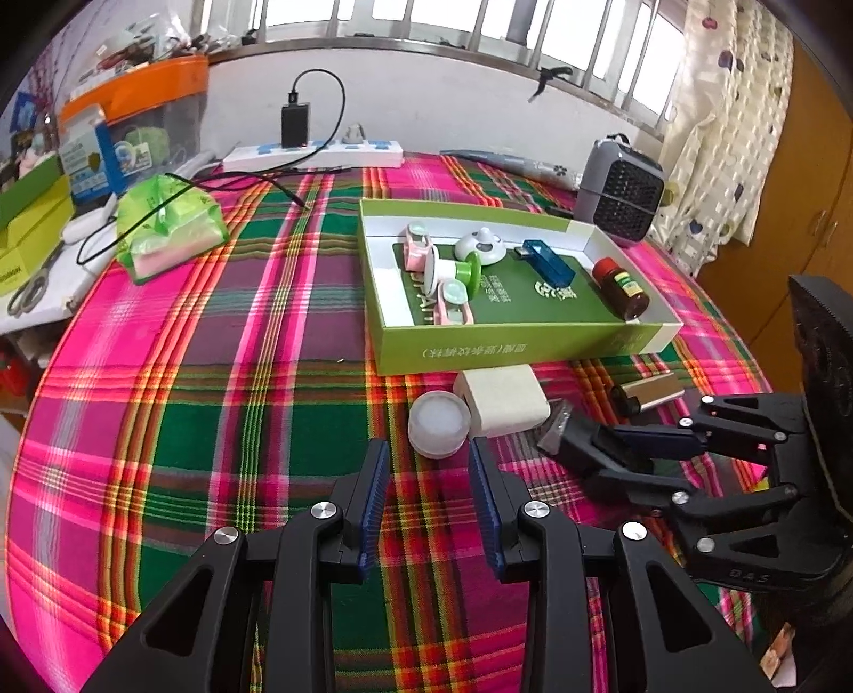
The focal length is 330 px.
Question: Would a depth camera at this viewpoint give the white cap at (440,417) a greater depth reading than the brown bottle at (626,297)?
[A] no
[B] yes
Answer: [A]

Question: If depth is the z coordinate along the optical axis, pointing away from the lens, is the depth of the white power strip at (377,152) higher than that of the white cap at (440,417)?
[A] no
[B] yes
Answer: [B]

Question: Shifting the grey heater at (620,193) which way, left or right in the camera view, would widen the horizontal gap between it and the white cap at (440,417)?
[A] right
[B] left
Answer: [A]

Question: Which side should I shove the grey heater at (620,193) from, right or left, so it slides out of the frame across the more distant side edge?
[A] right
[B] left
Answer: [A]

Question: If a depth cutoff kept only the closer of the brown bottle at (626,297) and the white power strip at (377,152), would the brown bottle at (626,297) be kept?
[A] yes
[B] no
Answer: [A]

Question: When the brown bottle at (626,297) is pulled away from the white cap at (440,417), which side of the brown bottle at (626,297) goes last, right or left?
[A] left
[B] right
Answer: [A]

